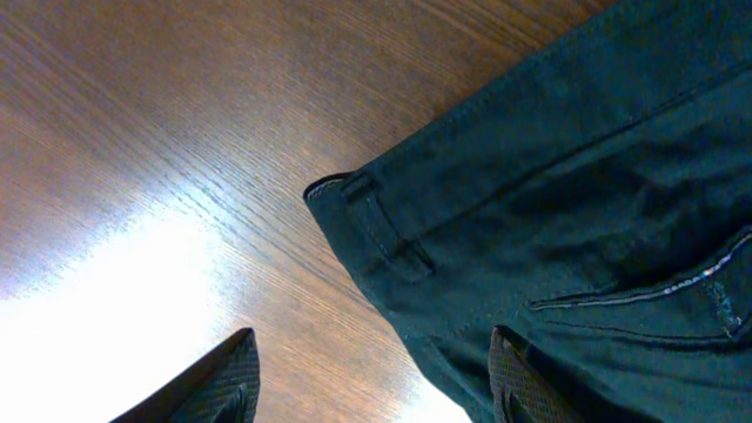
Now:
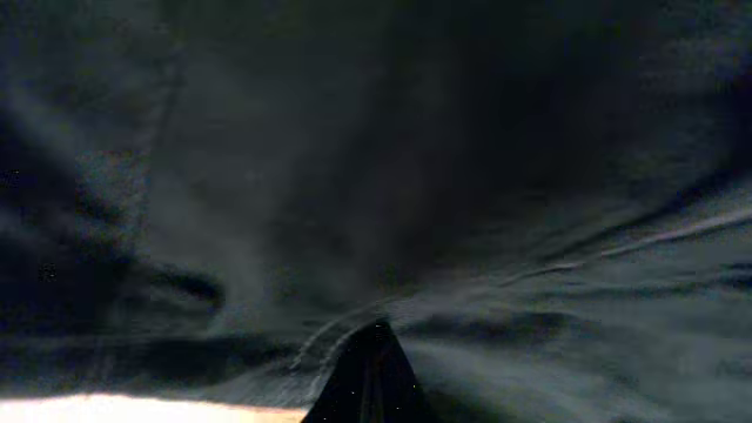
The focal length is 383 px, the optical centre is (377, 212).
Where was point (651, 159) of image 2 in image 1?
out of view
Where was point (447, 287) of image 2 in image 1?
out of view
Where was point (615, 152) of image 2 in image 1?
out of view
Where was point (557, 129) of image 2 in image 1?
out of view
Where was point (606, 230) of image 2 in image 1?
out of view
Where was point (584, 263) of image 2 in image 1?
out of view
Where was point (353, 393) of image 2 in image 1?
on the gripper
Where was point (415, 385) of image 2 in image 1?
on the gripper
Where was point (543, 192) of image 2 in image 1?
out of view
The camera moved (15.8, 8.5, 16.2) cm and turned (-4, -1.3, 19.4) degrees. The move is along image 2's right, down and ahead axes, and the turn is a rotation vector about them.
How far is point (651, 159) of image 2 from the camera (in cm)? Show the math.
Match in image 1: out of view, so can't triangulate
Estimated depth ≈ 8.8 cm
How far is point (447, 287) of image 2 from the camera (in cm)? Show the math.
Match in image 1: out of view, so can't triangulate
Estimated depth ≈ 11.0 cm
